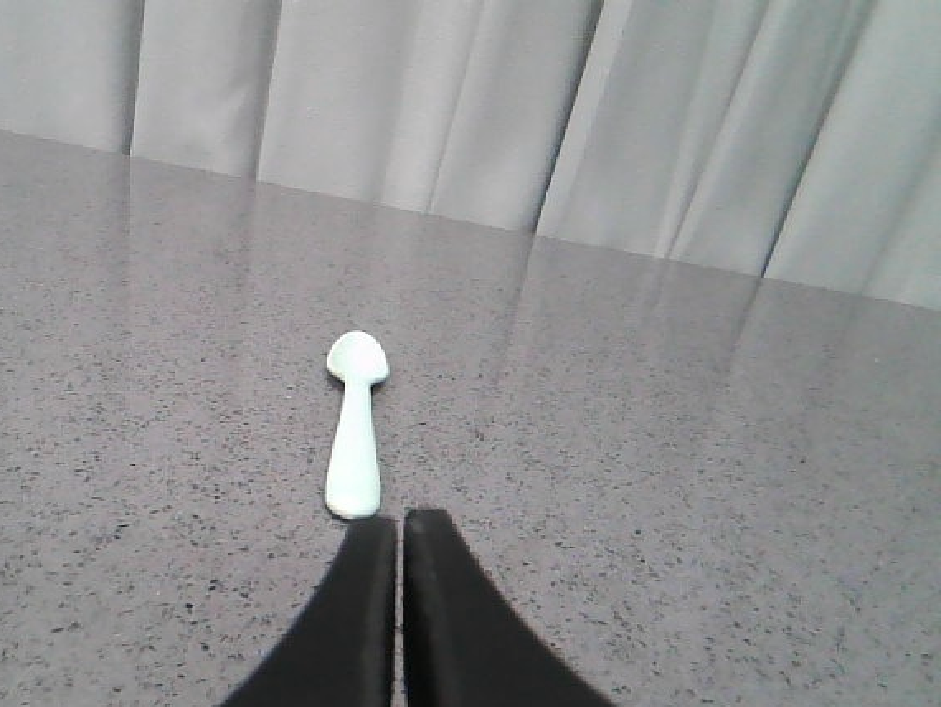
To grasp the spoon, the jaws have to slide left.
The forward distance from the fingertips along the approach axis to the spoon is 292 millimeters.
